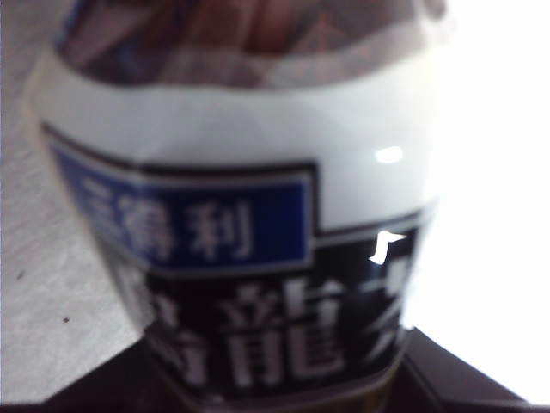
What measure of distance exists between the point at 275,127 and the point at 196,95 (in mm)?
27

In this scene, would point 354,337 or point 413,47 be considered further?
point 413,47

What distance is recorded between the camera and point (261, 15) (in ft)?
0.39

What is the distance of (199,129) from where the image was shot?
10.5cm

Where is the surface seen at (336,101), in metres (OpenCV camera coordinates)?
(0.021, -0.040, 0.150)

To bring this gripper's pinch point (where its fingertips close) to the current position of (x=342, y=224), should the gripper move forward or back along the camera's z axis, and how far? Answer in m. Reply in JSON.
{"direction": "back", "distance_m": 0.036}

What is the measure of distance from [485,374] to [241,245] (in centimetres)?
5.2

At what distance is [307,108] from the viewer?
13.9 cm

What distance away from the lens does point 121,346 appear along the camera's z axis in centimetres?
23.3

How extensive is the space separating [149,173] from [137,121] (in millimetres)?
17

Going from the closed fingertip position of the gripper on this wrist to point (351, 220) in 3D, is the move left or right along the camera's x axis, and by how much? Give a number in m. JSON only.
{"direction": "right", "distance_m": 0.024}

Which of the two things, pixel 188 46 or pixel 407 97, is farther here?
pixel 407 97

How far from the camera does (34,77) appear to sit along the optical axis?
6.95 inches

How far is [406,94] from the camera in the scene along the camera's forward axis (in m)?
0.16

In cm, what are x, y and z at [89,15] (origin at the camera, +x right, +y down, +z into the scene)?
(-6.6, -6.6, 13.5)

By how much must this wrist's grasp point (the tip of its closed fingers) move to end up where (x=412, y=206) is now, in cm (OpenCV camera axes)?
(5.9, -2.9, 5.3)

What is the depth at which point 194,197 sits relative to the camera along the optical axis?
0.09 m

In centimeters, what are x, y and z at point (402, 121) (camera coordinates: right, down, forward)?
(5.1, -3.5, 16.5)

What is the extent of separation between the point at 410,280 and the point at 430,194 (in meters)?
0.06

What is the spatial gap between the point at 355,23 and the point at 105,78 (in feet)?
0.29

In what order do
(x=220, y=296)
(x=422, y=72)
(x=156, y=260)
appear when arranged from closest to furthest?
(x=220, y=296) → (x=156, y=260) → (x=422, y=72)

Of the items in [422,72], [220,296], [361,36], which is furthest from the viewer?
[422,72]

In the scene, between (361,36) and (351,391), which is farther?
(361,36)

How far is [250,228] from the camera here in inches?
2.44

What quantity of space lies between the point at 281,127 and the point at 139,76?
5.2cm

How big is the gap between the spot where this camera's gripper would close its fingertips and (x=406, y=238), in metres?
0.08

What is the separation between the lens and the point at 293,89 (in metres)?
0.14
